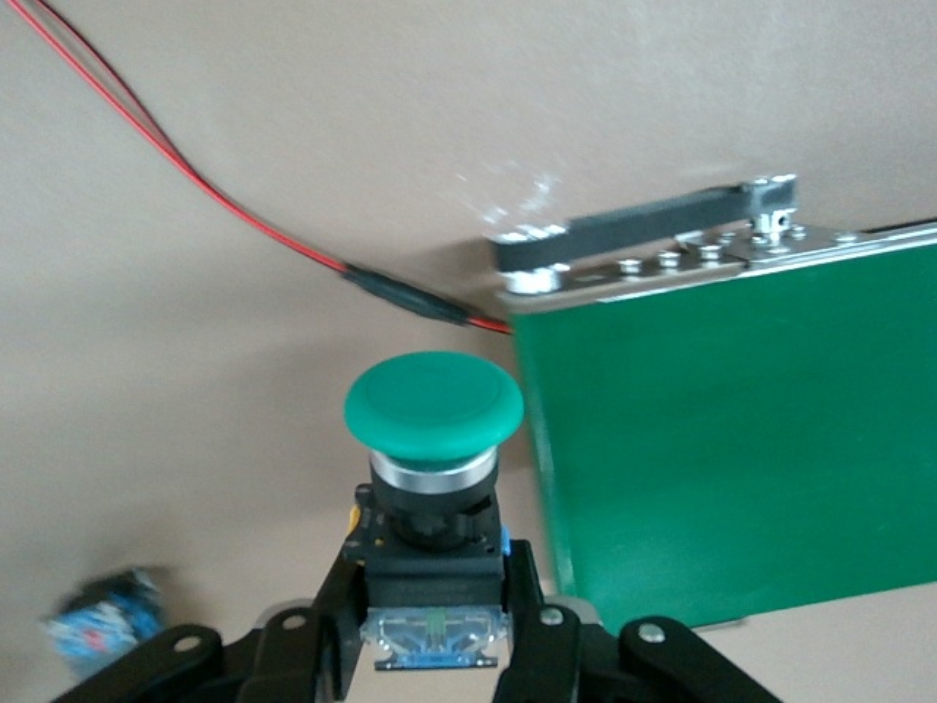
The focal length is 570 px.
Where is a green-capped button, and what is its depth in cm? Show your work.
Position in the image: (428, 406)
Opposite edges: (346, 406), (521, 406)
Apparent size = 521 − 346 = 175 px
Real size ≈ 3.9 cm
Distance = focal length × real size ÷ apparent size = 570 × 3.9 ÷ 175 = 12.7 cm
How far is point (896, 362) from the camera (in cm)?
20.7
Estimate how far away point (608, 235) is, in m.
0.193
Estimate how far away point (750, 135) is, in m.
0.244
